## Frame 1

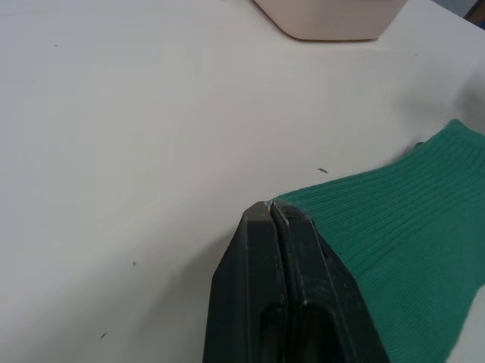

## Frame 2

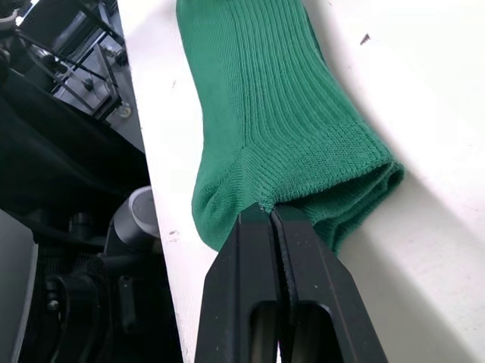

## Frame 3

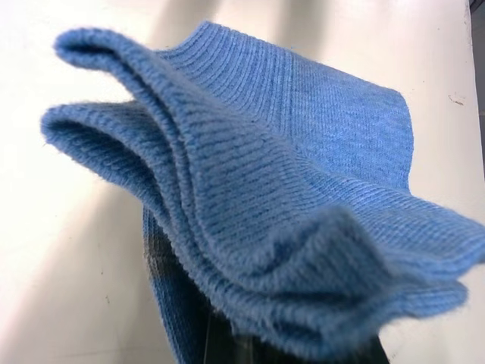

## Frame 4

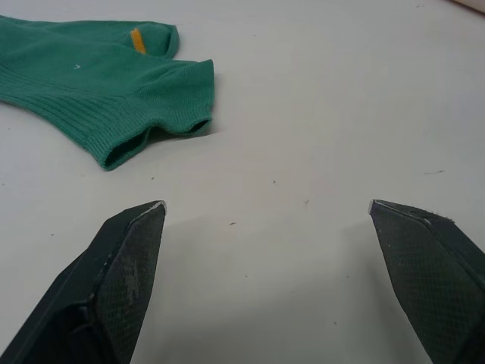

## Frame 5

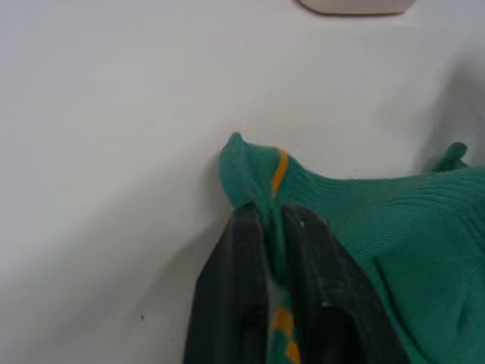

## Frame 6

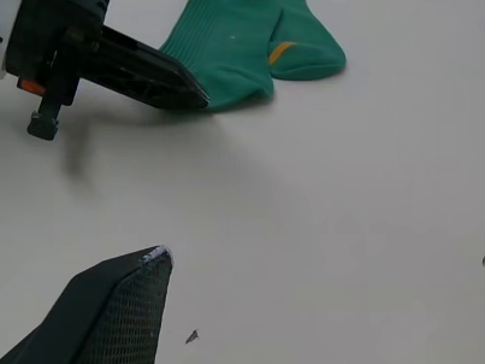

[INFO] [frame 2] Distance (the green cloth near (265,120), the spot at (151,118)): 0.157 metres.
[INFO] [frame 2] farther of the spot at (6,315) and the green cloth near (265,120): The spot at (6,315).
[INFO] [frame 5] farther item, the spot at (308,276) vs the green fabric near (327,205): The green fabric near (327,205).
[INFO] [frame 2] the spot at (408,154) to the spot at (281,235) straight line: 0.081 metres.
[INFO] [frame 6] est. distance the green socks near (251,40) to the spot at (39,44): 0.183 metres.
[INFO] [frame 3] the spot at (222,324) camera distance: 0.058 metres.
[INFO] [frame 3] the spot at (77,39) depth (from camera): 0.054 metres.
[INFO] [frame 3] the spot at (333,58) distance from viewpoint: 0.165 metres.
